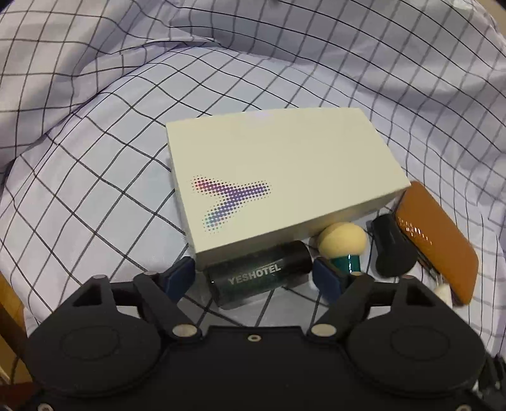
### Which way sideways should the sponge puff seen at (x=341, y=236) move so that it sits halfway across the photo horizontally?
left

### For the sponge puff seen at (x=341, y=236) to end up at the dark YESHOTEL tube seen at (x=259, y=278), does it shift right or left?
left

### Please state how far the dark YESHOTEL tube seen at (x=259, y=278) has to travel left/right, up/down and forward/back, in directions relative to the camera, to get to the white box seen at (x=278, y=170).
right 0.5 inches, then up 2.5 inches, then forward 0.2 inches

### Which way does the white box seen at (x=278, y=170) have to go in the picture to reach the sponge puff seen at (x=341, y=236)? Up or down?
down

